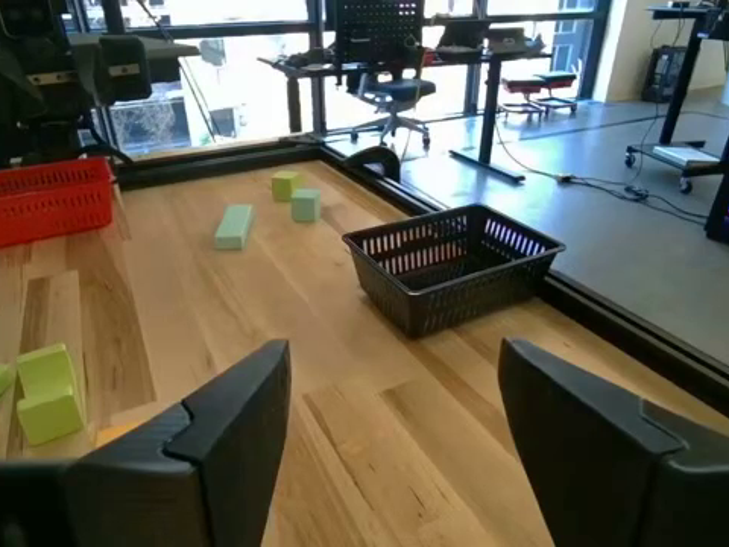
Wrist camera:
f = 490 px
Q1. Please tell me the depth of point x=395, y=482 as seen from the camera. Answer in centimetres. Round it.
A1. Approximately 28 centimetres.

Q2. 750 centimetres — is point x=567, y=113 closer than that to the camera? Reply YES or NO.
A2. YES

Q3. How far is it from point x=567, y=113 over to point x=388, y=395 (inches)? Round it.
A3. Straight line: 203 inches.

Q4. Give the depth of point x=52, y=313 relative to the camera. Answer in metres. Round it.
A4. It's roughly 0.42 metres from the lens.

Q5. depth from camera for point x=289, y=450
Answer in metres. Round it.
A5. The camera is 0.29 metres from point x=289, y=450.

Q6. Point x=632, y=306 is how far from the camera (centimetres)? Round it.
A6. Point x=632, y=306 sits about 199 centimetres away.

